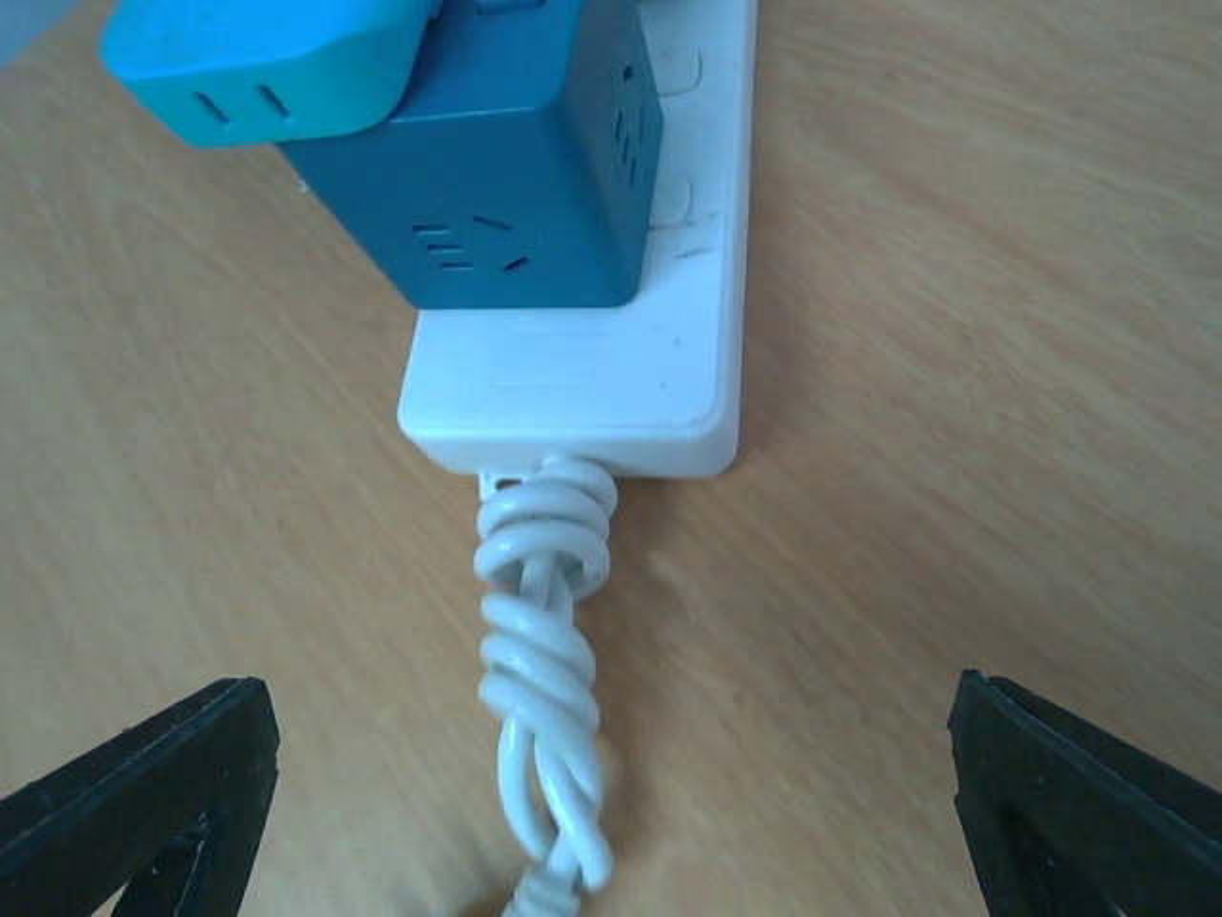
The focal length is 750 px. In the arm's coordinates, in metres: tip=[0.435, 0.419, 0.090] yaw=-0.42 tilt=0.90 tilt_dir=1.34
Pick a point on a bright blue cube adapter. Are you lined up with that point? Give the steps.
Bright blue cube adapter: at (266, 65)
Spot straight below the gripper: (692, 749)
Gap right in the picture ≈ -0.045 m
Gap up in the picture ≈ 0.092 m
Picture right, in the arm's axes = (cos(yaw), sin(yaw)) = (cos(-0.42), sin(-0.42)) = (0.913, -0.408)
Picture up, in the arm's axes = (-sin(yaw), cos(yaw)) = (0.408, 0.913)
Move = gap right × picture right + gap up × picture up = -0.045 × (0.913, -0.408) + 0.092 × (0.408, 0.913) = (-0.004, 0.102) m
Target = tip + move = (0.435, 0.419) + (-0.004, 0.102) = (0.431, 0.521) m
Length of the move = √((-0.004)² + 0.102²) = 0.102 m
Lined up (within 0.02 m)? 0.102 ≥ 0.02, so no
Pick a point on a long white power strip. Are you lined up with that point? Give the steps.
Long white power strip: at (571, 394)
Spot straight below the gripper: (692, 749)
Gap right in the picture ≈ -0.019 m
Gap up in the picture ≈ 0.072 m
Picture right, in the arm's axes = (cos(yaw), sin(yaw)) = (cos(-0.42), sin(-0.42)) = (0.913, -0.408)
Picture up, in the arm's axes = (-sin(yaw), cos(yaw)) = (0.408, 0.913)
Move = gap right × picture right + gap up × picture up = -0.019 × (0.913, -0.408) + 0.072 × (0.408, 0.913) = (0.012, 0.073) m
Target = tip + move = (0.435, 0.419) + (0.012, 0.073) = (0.447, 0.492) m
Length of the move = √(0.012² + 0.073²) = 0.074 m
Lined up (within 0.02 m)? 0.074 ≥ 0.02, so no
